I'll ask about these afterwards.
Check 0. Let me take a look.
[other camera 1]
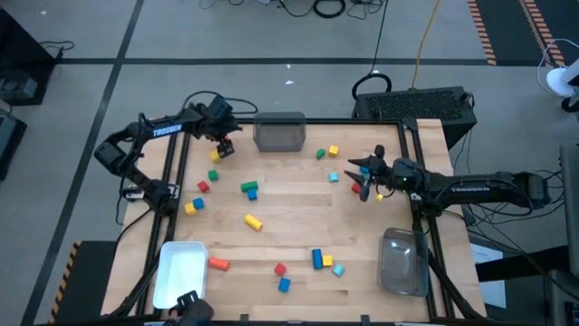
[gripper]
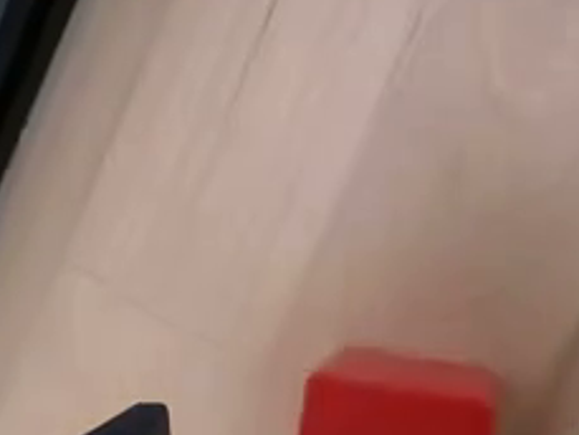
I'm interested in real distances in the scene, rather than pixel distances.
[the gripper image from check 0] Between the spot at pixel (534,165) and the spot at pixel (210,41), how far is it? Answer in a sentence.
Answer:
The 3D distance between the spot at pixel (210,41) and the spot at pixel (534,165) comes to 0.064 m.
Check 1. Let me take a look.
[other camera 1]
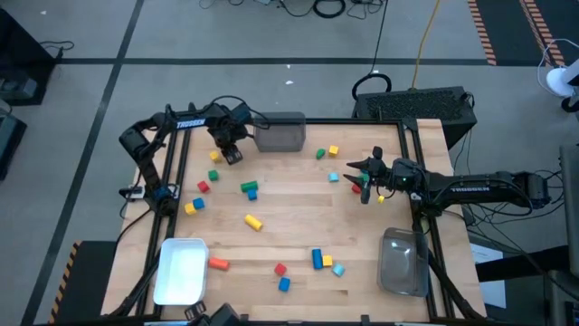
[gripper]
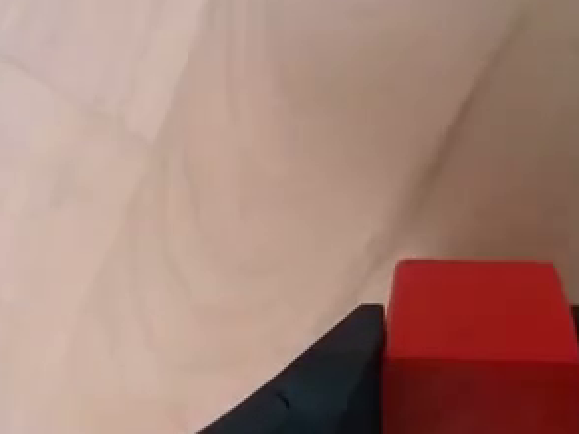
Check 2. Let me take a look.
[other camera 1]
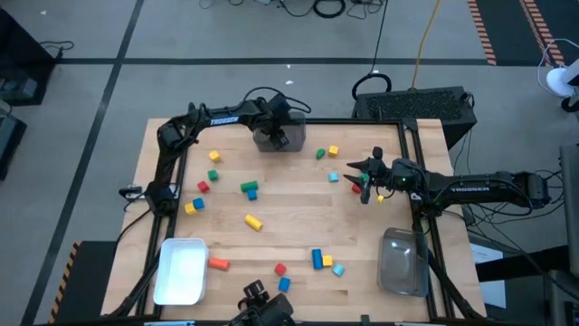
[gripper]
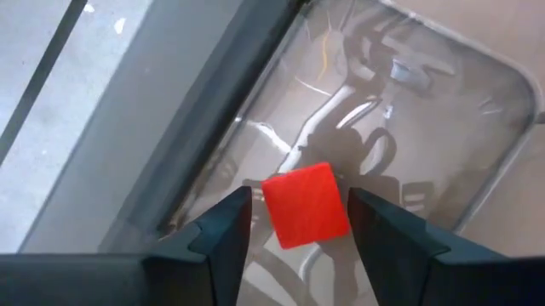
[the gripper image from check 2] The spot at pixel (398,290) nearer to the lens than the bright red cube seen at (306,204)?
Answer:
Yes
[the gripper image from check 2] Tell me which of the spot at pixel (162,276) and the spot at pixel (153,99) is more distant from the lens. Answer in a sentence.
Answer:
Of the spot at pixel (162,276) and the spot at pixel (153,99), the more remote from the camera is the spot at pixel (153,99).
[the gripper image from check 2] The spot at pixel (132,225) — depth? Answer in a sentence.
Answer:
The spot at pixel (132,225) sits 0.136 m from the camera.
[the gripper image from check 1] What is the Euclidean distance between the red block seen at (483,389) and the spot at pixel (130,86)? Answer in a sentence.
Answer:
The straight-line distance between the red block seen at (483,389) and the spot at pixel (130,86) is 0.089 m.
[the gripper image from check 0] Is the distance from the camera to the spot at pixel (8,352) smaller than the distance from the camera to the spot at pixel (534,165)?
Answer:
No
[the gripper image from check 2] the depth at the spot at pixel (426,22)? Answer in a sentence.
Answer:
The distance from the camera to the spot at pixel (426,22) is 0.133 m.
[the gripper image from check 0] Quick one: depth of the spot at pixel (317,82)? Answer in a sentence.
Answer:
The camera is separated from the spot at pixel (317,82) by 0.154 m.
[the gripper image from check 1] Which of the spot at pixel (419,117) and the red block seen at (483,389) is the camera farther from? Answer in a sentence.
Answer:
Looking at the spot at pixel (419,117) and the red block seen at (483,389), the one further back is the spot at pixel (419,117).
